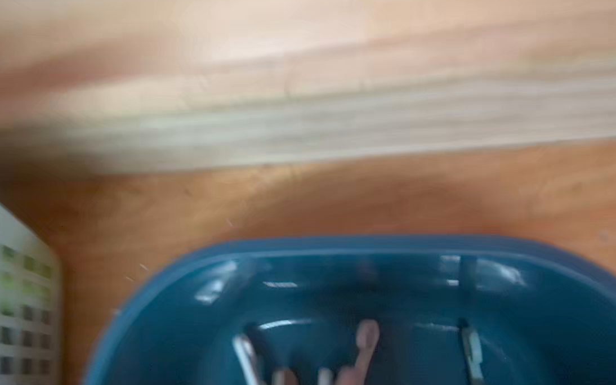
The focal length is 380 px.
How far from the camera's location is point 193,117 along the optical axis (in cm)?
16.0

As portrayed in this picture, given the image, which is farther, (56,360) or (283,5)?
(283,5)

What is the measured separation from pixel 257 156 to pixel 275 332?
0.08m

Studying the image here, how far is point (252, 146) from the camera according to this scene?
0.586 ft

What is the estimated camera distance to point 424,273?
11.9cm

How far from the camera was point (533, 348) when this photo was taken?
136mm

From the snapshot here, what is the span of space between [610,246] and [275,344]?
5.48 inches

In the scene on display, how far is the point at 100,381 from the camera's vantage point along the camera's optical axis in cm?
11.1

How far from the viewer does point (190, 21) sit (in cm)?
23.3

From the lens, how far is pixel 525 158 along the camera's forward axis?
6.77 inches

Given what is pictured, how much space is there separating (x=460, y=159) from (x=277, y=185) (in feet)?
0.28

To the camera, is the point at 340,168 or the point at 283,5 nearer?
the point at 340,168

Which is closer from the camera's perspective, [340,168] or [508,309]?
[508,309]

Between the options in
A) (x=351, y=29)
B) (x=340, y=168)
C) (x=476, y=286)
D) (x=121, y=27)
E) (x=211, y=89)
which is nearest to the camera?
(x=476, y=286)

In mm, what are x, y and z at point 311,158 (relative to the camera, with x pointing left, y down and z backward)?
(-1, -14, -186)

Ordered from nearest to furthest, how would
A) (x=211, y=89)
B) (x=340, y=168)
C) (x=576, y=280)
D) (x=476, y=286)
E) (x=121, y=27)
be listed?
(x=576, y=280), (x=476, y=286), (x=211, y=89), (x=340, y=168), (x=121, y=27)

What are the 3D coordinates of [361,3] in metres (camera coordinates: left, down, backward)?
(-0.027, -0.090, -0.213)

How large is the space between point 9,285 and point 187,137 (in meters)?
0.10

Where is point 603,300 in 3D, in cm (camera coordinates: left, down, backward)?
(-7.8, 2.7, -10.2)

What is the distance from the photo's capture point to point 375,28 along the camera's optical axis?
206 millimetres

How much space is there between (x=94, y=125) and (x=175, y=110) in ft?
0.14

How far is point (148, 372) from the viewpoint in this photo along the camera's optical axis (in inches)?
5.17

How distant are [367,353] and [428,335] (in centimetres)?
2.6
